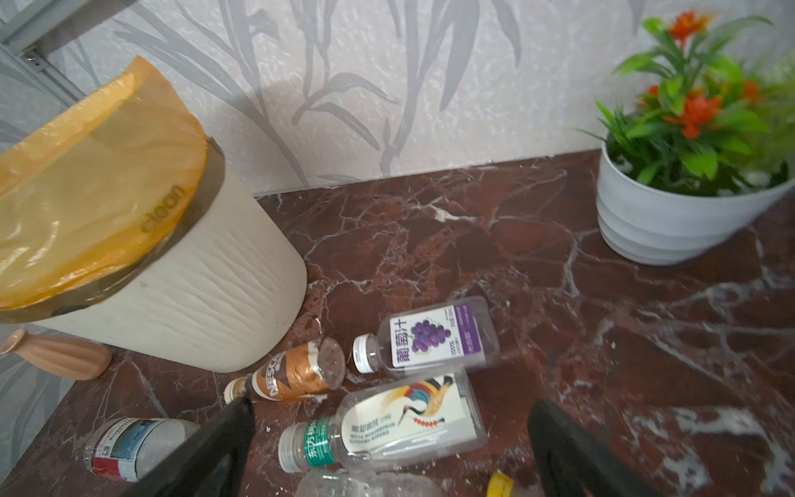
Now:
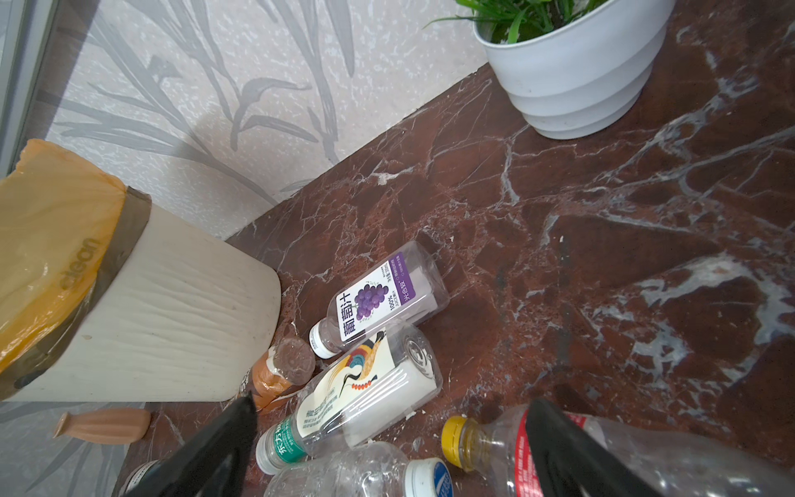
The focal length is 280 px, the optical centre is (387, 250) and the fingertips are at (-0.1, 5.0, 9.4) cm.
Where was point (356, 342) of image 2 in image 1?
[415, 374]
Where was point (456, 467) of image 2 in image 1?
out of view
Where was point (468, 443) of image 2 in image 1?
out of view
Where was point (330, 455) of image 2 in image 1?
[370, 475]
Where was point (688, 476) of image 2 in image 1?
out of view
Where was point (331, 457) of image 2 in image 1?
[373, 478]
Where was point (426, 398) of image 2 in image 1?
[466, 445]
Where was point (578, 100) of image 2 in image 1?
[659, 241]
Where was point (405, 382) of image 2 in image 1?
[468, 434]
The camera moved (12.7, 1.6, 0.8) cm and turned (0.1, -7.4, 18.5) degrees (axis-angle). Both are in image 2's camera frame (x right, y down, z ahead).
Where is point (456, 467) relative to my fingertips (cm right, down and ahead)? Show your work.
Match in image 1: out of view, so can't triangulate
Depth ≈ 21.8 cm
Right of the camera ≈ 5.4 cm
Down from the camera ≈ 15.8 cm
From the fingertips = (right, down, depth) - fingertips = (5.4, 15.8, 21.8) - (-0.1, 5.0, 9.4) = (5.5, 10.8, 12.4) cm
Would closing now pinch that exact spot? no
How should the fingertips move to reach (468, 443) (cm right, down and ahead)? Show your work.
Match in image 1: out of view, so can't triangulate
Depth ≈ 19.2 cm
Right of the camera ≈ 5.6 cm
Down from the camera ≈ 12.4 cm
From the fingertips = (right, down, depth) - fingertips = (5.6, 12.4, 19.2) - (-0.1, 5.0, 9.4) = (5.7, 7.4, 9.8) cm
Would closing now pinch that exact spot? no
